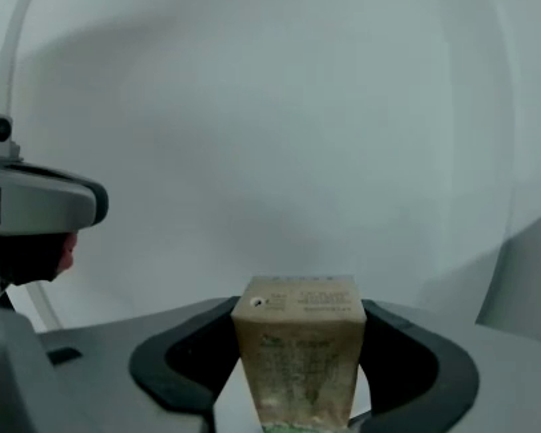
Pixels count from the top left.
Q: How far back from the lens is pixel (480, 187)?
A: 28.5cm.
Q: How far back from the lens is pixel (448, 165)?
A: 34.9cm.
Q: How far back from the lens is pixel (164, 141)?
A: 26.5cm.
